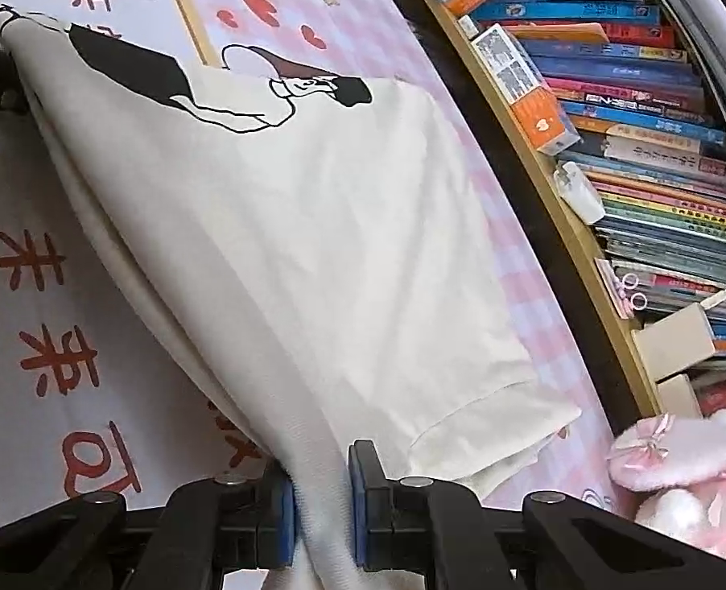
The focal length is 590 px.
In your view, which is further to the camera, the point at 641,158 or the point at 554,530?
the point at 641,158

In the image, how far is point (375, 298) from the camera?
28.0cm

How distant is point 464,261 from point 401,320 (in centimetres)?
9.0

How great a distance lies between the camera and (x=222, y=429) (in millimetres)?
206

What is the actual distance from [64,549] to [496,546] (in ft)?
0.18

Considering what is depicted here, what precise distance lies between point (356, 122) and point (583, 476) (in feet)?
0.99

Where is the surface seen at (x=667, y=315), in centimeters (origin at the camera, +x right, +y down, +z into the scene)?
(31.7, 1.9, 56.8)

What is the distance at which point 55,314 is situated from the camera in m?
0.18

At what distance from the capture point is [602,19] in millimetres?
582

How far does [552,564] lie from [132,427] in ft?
0.49

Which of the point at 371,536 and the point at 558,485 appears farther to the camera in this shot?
the point at 558,485

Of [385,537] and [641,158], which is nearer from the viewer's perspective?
[385,537]

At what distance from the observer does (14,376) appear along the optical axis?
15.9cm

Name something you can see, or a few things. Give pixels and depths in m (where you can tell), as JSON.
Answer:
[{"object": "pink checked table cover", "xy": [501, 260]}, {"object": "crowded bookshelf", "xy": [662, 139], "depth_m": 0.558}]

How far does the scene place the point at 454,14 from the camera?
64.1cm

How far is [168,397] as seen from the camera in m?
0.20

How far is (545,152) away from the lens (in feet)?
1.99

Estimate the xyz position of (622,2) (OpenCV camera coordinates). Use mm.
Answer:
(292, -323, 564)
